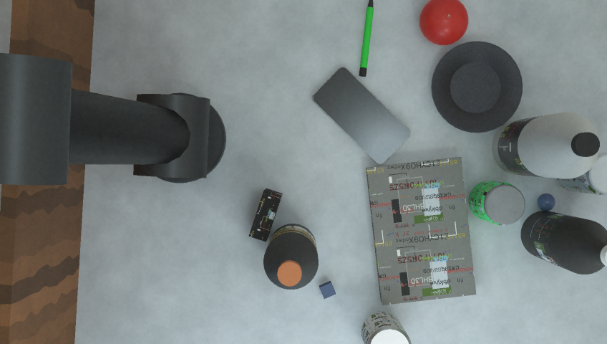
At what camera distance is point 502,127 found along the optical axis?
1.270 m

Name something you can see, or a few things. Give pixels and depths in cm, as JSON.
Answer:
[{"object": "book", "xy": [421, 231], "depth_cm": 126.6}, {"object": "bottle", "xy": [547, 146], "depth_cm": 103.5}]

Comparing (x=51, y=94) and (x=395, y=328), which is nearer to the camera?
(x=51, y=94)

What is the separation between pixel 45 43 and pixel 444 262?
0.675 m

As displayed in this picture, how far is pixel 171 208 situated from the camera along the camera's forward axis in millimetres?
1291

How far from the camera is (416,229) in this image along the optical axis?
1.266m

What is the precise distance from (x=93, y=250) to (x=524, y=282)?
69.4 cm

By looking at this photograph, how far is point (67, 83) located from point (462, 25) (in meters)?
0.672

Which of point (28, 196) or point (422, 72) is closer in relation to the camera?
point (28, 196)

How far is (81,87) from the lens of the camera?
123.9 cm

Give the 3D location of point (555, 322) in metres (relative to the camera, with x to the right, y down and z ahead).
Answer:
(0.406, 0.242, 1.295)

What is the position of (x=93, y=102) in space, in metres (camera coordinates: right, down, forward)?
(-0.226, -0.074, 0.864)

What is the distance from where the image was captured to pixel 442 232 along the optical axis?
49.86 inches

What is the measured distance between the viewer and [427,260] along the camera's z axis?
1.267 metres

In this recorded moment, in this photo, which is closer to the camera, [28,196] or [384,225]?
[28,196]

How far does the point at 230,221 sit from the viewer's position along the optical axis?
1.292 m

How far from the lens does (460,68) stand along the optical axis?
1.284 meters

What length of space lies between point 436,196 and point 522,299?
0.220 meters
